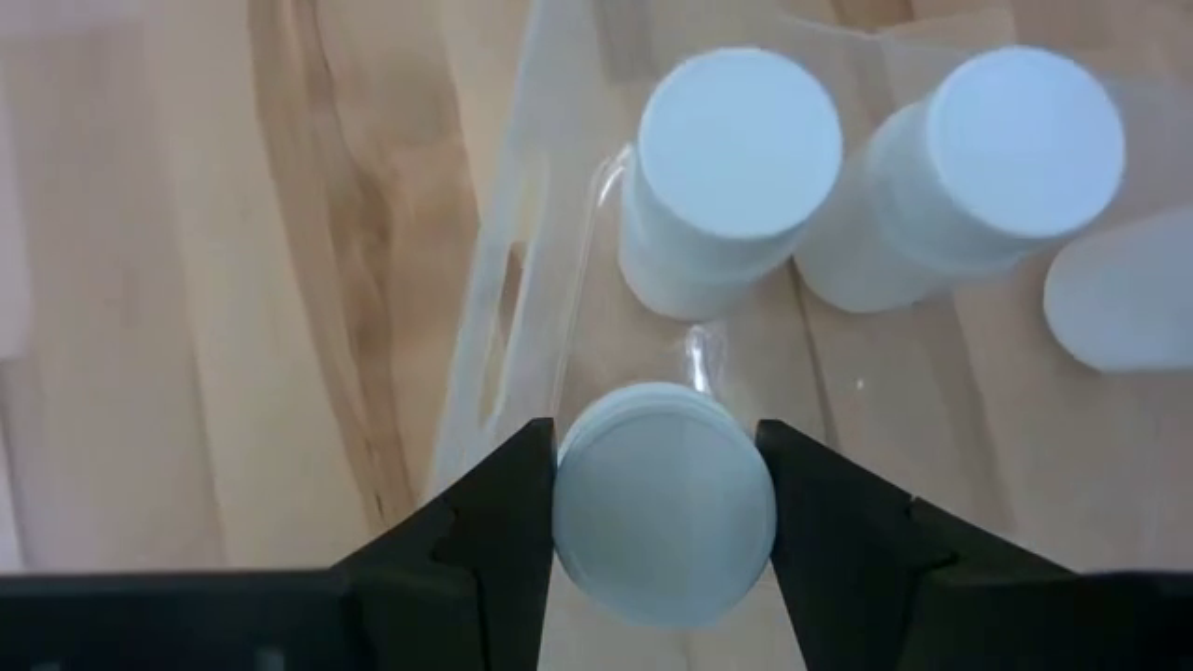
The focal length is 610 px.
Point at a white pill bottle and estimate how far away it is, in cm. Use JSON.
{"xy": [666, 502], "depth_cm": 8.6}
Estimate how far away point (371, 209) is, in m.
0.156
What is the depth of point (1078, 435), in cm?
14.8
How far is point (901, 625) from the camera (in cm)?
6.2
